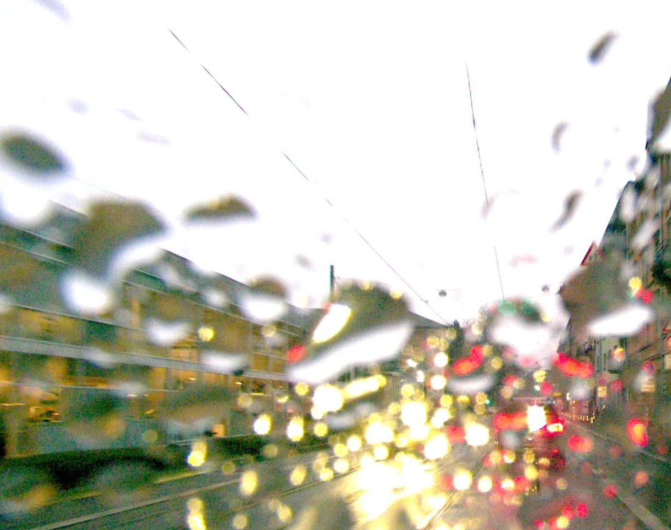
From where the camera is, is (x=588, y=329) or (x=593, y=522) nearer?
(x=593, y=522)

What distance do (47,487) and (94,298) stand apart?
33.0 ft

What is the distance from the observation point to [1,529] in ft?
29.3

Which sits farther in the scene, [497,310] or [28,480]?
[497,310]

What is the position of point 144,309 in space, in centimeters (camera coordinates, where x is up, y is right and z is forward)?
(-182, -645, 2541)

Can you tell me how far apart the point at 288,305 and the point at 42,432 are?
682 inches

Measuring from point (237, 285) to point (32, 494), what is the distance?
18952 millimetres

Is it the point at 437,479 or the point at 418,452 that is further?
the point at 418,452

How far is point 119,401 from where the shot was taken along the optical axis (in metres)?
22.2

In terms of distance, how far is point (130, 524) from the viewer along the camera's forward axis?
861 cm

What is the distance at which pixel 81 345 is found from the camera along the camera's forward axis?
67.7 ft

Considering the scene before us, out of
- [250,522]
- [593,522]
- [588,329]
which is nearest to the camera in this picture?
[593,522]

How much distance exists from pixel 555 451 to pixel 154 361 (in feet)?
49.9

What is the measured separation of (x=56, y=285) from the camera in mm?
20505

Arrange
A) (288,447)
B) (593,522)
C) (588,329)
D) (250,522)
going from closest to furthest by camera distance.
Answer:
(593,522) → (250,522) → (588,329) → (288,447)

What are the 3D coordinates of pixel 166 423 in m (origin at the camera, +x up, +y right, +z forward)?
(-5.89, -5.93, 24.68)

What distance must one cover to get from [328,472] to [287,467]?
2.04 m

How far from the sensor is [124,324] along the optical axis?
22.5 metres

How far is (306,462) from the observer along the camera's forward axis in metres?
17.1

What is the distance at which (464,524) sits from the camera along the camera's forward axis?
7.58 m

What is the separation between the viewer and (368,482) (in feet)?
39.9

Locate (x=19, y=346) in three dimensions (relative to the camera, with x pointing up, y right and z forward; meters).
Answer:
(-2.31, -7.60, 18.60)

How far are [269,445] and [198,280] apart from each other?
29.6 feet
